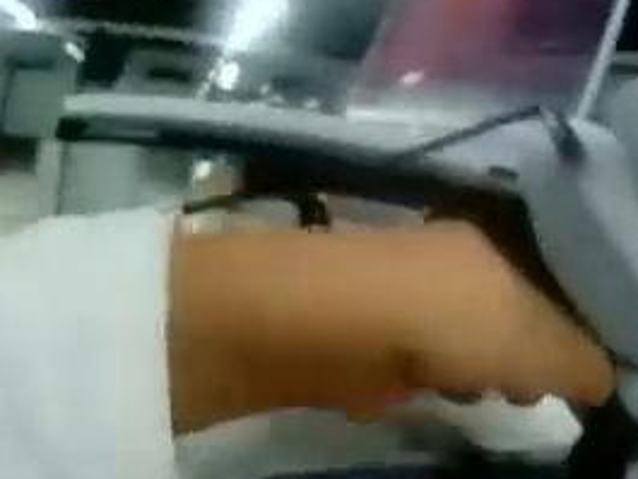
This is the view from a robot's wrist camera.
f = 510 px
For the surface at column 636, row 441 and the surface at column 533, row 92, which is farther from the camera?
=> The surface at column 533, row 92
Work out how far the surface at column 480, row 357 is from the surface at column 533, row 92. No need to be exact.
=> 21 centimetres
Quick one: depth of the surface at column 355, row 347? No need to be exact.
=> 14 centimetres
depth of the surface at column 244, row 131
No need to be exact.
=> 22 centimetres
